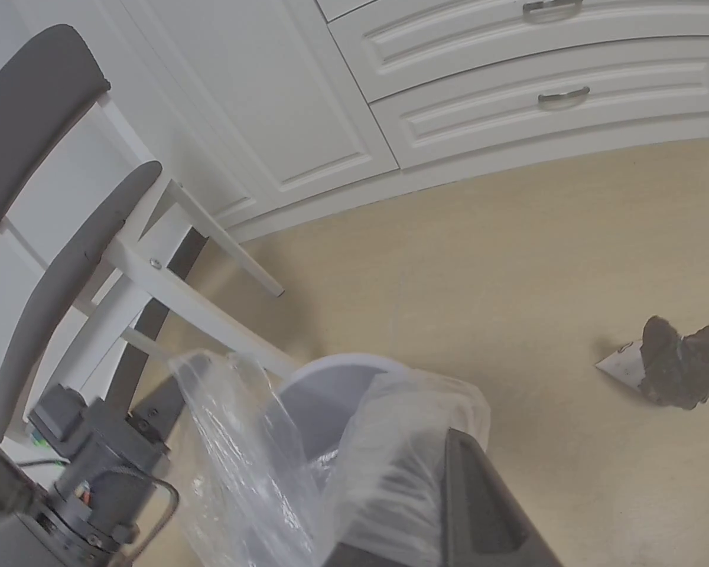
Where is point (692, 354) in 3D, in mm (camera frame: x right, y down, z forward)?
(287, 67, 160)

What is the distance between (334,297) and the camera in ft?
2.291

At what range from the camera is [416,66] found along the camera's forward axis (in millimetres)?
504

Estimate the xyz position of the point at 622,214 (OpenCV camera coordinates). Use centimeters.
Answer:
(48.5, -13.1, 41.7)

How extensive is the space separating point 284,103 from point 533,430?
0.780 meters

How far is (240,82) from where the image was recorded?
2.021 ft

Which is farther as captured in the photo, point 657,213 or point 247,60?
point 247,60

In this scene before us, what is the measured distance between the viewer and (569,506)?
25.8 cm

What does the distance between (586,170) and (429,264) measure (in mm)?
413

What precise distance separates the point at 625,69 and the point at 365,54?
51.3 cm

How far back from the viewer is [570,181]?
525 millimetres

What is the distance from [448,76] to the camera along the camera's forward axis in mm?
504

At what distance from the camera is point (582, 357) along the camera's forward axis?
34.4 centimetres

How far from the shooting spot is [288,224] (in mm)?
993

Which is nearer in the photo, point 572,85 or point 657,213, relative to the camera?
point 657,213

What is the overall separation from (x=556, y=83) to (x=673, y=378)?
56.2 cm

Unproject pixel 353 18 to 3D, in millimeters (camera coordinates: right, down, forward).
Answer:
(-31, -477, 458)

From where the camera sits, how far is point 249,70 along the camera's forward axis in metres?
0.590

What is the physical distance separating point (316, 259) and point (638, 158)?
2.704 ft

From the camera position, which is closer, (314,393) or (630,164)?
(314,393)

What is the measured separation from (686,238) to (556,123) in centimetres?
35.5

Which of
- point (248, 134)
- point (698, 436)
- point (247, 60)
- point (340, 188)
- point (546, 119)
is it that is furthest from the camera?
point (340, 188)

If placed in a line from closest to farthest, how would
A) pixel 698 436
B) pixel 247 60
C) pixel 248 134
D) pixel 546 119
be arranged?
1. pixel 698 436
2. pixel 546 119
3. pixel 247 60
4. pixel 248 134
